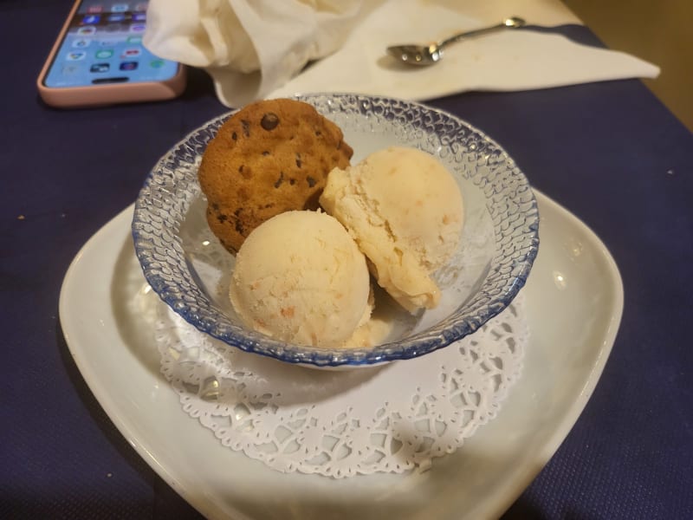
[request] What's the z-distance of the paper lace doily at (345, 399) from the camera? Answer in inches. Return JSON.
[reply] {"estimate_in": 10.3}
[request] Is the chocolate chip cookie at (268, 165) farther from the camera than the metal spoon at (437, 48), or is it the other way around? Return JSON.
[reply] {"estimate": "metal spoon"}
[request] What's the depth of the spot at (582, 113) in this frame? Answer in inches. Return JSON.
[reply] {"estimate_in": 16.8}
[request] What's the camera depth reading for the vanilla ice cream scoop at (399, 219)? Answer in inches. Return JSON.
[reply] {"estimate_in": 10.4}
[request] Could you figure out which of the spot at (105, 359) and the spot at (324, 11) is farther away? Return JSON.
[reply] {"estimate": "spot at (324, 11)"}
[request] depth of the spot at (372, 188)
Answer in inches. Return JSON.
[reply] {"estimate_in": 10.6}
